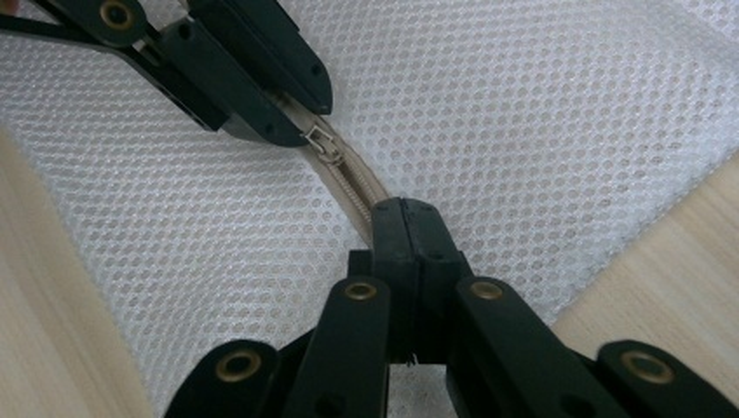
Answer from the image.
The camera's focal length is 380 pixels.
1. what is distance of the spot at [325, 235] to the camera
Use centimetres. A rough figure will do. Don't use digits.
Ten centimetres
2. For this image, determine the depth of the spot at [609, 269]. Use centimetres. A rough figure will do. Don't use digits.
Eleven centimetres
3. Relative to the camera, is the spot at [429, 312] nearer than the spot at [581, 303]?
Yes
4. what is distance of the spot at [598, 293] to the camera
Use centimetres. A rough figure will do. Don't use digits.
Eleven centimetres
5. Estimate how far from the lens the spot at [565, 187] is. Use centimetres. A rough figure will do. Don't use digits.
Eleven centimetres
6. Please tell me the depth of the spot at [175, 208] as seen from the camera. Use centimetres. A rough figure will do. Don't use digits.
Twelve centimetres
